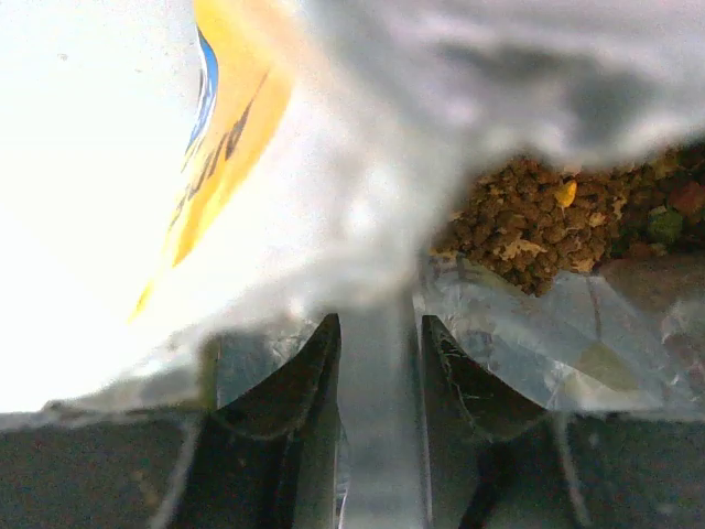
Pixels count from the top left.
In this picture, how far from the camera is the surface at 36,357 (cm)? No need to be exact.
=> 16 cm.
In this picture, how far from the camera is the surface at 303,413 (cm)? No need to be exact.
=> 7 cm.
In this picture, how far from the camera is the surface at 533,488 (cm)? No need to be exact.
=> 4 cm.
